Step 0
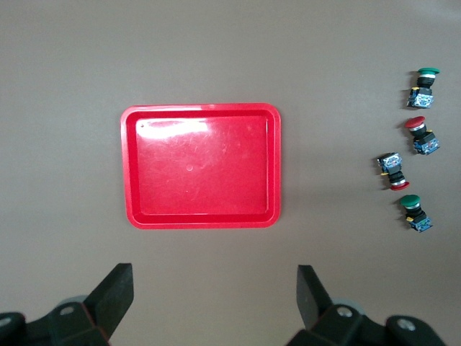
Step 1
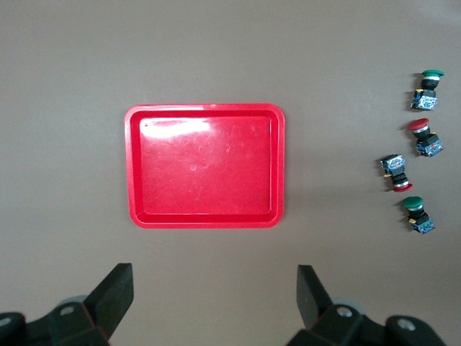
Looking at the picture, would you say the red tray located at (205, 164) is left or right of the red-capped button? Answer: left
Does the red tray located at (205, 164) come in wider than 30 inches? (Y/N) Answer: N
